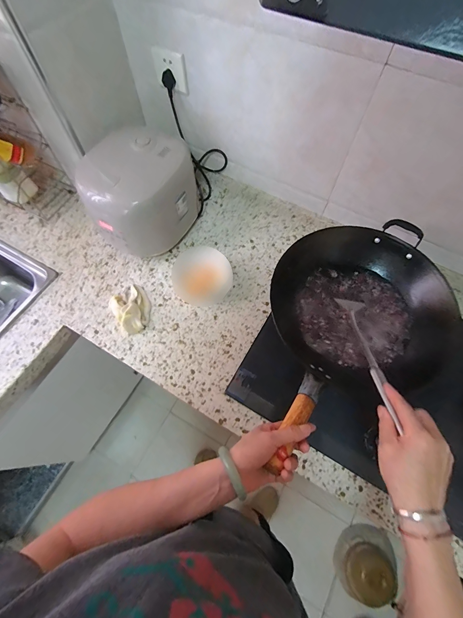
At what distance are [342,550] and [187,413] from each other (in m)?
0.799

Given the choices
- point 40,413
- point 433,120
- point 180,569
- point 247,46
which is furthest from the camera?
point 40,413

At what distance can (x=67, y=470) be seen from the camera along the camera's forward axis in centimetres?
115.8

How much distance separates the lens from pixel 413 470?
316 millimetres

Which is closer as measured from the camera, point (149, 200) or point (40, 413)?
point (149, 200)

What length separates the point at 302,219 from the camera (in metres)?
0.815

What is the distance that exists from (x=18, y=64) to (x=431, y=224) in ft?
3.024

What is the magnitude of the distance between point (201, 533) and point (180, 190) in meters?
0.640

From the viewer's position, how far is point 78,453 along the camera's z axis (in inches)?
46.57

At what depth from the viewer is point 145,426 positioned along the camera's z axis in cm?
130.4

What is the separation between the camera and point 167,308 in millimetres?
714

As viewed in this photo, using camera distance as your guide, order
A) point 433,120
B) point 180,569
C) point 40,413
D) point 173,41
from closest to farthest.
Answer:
point 180,569, point 433,120, point 173,41, point 40,413

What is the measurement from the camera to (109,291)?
732 millimetres

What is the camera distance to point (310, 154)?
664mm

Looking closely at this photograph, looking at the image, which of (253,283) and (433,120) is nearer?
(433,120)

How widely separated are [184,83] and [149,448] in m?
1.338

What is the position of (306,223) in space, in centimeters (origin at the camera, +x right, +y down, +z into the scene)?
(21.4, -24.3, 81.8)

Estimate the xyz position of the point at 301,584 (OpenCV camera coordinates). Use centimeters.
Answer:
(26.8, 105.8, 110.6)

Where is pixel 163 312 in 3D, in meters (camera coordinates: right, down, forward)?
(-0.170, 0.009, 0.710)

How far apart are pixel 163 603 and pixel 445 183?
761mm

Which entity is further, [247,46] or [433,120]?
[247,46]

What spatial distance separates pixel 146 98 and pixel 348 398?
3.165ft

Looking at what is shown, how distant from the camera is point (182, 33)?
58.9 cm
